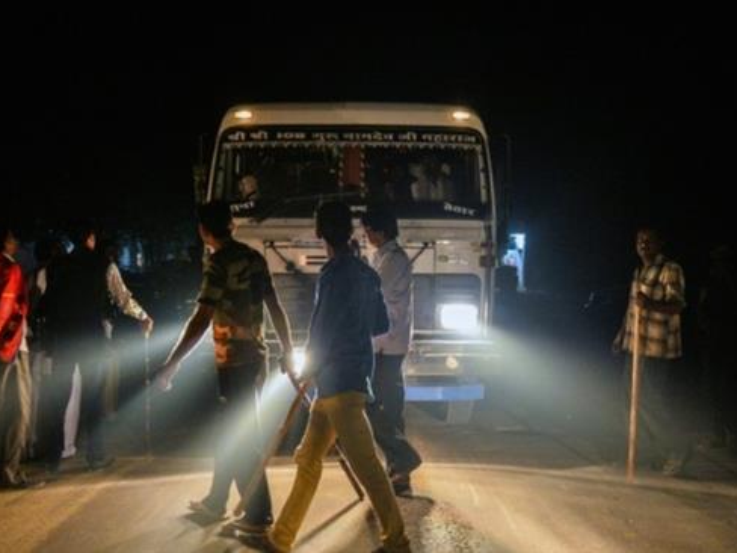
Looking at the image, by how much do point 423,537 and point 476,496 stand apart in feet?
3.58

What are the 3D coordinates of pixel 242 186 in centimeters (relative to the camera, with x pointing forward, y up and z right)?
(916, 90, -126)

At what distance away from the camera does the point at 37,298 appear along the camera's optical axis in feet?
25.6

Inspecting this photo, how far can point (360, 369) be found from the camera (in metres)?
5.23

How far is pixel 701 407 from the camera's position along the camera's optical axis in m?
11.0

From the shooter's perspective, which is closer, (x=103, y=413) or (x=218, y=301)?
(x=218, y=301)

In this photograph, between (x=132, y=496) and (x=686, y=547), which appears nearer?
(x=686, y=547)

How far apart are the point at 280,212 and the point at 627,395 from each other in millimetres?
3600

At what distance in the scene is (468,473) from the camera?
7.41 meters

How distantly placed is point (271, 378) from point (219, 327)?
3328mm

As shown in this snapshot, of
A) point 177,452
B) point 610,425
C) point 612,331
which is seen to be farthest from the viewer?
point 612,331

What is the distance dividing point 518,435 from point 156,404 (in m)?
4.63

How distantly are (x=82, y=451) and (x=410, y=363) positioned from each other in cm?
311

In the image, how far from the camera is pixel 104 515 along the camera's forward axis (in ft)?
20.4

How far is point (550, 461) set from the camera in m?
7.96

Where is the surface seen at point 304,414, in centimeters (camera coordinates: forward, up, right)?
(958, -144, -67)

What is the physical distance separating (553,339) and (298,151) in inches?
530

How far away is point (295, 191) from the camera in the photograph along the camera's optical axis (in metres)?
9.05

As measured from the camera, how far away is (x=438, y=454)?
8173 millimetres

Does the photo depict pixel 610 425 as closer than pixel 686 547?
No

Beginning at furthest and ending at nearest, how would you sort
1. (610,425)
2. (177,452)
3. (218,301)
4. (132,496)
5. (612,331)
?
(612,331) > (610,425) > (177,452) > (132,496) > (218,301)

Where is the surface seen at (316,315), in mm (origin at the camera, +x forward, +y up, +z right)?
(5257, -220, -298)

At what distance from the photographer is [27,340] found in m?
7.94
